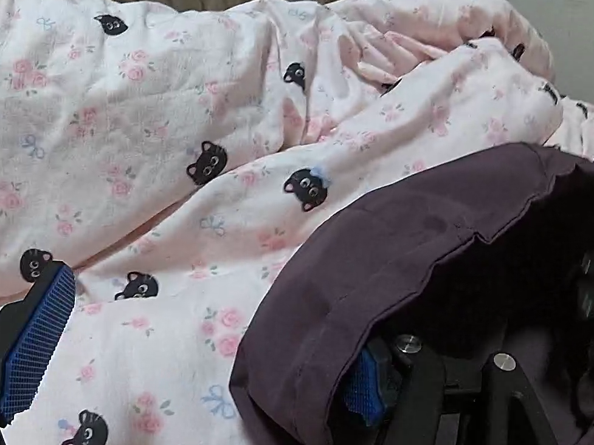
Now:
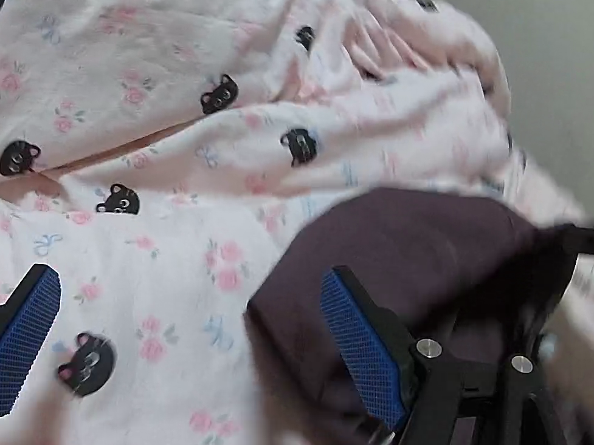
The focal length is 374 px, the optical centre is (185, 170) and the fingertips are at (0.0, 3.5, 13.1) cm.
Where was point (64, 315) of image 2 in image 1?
[67, 394]
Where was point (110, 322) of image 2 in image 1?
[105, 399]
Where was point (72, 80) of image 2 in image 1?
[63, 186]
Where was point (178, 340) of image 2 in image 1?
[175, 412]
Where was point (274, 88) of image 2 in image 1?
[273, 138]
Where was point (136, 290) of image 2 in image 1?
[131, 368]
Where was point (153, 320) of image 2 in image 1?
[148, 395]
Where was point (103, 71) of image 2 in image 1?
[87, 172]
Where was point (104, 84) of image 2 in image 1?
[91, 183]
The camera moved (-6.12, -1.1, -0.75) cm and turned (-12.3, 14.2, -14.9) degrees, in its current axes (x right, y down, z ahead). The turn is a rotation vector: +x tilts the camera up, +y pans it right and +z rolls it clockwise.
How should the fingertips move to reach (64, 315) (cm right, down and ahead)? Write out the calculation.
In image 1: (67, 394)
Lens distortion: too large to triangulate
Estimated depth: about 15.3 cm
Right of the camera: about -5.5 cm
Down from the camera: about 6.6 cm
Offset = (right, down, depth) - fingertips = (-5.5, 6.6, 15.3) - (0.0, 3.5, 13.1) = (-5.5, 3.1, 2.2) cm
Between the fingers? no
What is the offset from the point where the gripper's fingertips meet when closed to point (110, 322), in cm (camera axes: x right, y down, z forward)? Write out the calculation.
In image 1: (105, 399)
Lens distortion: too large to triangulate
Estimated depth: about 15.6 cm
Right of the camera: about -3.4 cm
Down from the camera: about 6.8 cm
Offset = (right, down, depth) - fingertips = (-3.4, 6.8, 15.6) - (0.0, 3.5, 13.1) = (-3.4, 3.3, 2.5) cm
Between the fingers? no
